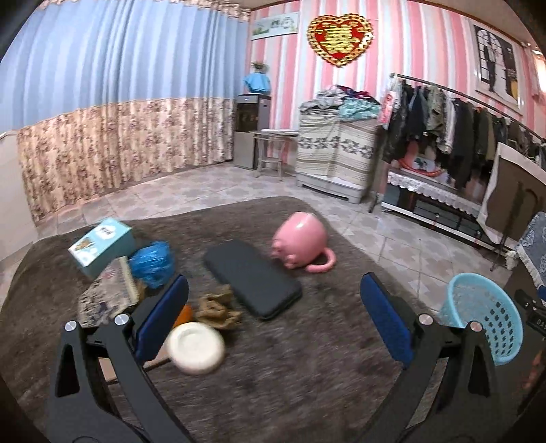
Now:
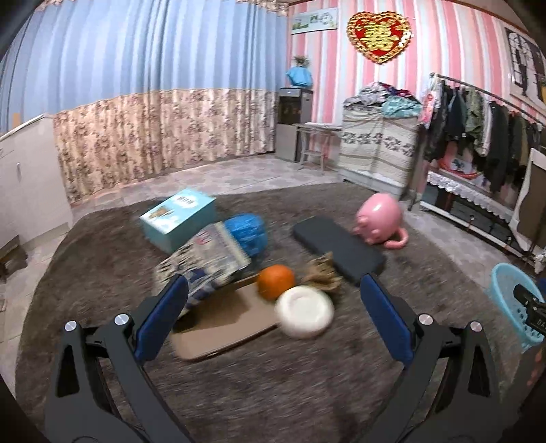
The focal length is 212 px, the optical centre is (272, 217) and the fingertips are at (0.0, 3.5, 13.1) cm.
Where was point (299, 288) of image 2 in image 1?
[191, 324]
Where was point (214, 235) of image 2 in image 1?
[117, 270]
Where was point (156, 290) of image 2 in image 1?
[80, 319]
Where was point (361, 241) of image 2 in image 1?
[279, 265]
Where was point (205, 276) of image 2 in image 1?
[106, 310]
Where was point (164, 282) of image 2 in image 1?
[83, 312]
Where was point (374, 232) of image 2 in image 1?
[290, 258]
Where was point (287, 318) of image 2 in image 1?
[174, 355]
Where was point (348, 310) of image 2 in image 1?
[246, 348]
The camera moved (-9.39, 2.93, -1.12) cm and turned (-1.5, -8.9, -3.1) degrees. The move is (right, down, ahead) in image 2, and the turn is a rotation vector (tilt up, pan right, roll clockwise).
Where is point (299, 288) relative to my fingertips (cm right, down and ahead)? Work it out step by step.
Same point in image 1: (191, 324)
Lens distortion: too large to triangulate
Estimated depth: about 22.3 cm
Right of the camera: about 2.9 cm
Down from the camera: about 7.9 cm
Offset = (right, down, depth) - fingertips = (2.9, 7.9, 22.3) - (0.0, 3.5, 13.1) = (2.9, 4.4, 9.2) cm
Is that point where the fingertips would close? no
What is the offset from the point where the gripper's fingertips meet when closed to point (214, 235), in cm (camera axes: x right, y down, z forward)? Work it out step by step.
Same point in image 1: (117, 270)
Lens distortion: too large to triangulate
Estimated depth: about 24.5 cm
Right of the camera: about -6.9 cm
Down from the camera: about 2.2 cm
Offset = (right, down, depth) - fingertips = (-6.9, 2.2, 24.5) - (0.0, 3.5, 13.1) = (-6.9, -1.3, 11.4) cm
Is that point where the fingertips would close? no
